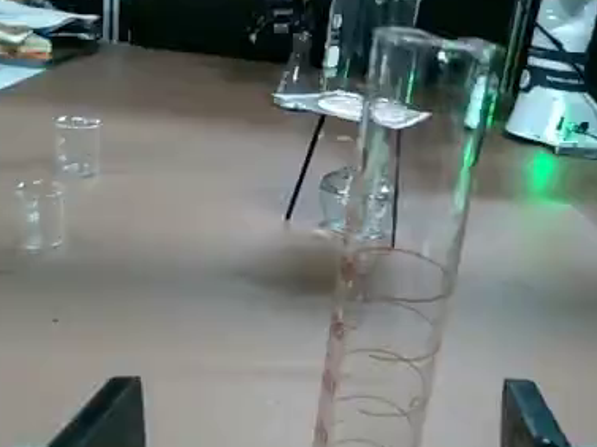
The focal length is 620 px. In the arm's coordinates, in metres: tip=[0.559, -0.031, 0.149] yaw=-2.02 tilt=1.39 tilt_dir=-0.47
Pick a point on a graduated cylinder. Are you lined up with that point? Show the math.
Graduated cylinder: at (385, 305)
Going straight down, the gripper lands: below the image
Offset right in the image ~ 0.012 m
Offset up in the image ~ 0.007 m
Image right, in the arm's axes = (cos(yaw), sin(yaw)) = (cos(-2.02), sin(-2.02)) = (-0.434, -0.901)
Image up, in the arm's axes = (-sin(yaw), cos(yaw)) = (0.901, -0.434)
Move = offset right * image right + offset up * image up = 0.012 * (-0.434, -0.901) + 0.007 * (0.901, -0.434) = (0.001, -0.014) m
Goal = tip + move = (0.559, -0.031) + (0.001, -0.014) = (0.560, -0.045) m
Distance to move = sqrt(0.001**2 + (-0.014)**2) = 0.014 m
Lined up (within 0.02 m)? 0.014 < 0.02, so yes
